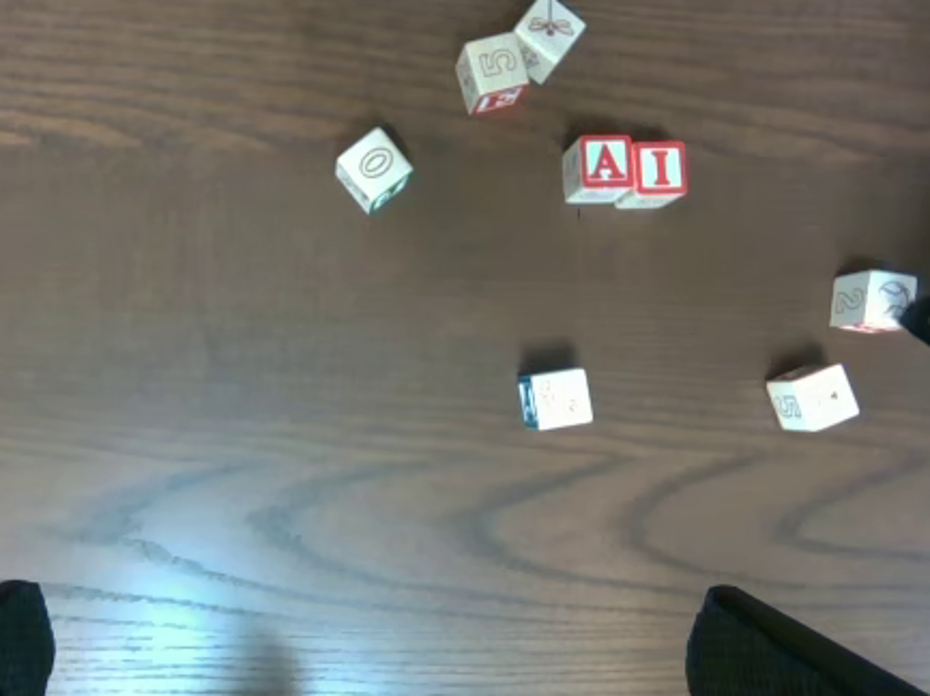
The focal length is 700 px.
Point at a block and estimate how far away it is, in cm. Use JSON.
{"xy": [810, 394], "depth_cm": 38.9}
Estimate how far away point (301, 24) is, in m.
0.408
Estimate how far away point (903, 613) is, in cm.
41.9
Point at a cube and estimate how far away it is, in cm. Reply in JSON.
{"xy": [495, 80], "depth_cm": 38.2}
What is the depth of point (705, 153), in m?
0.420
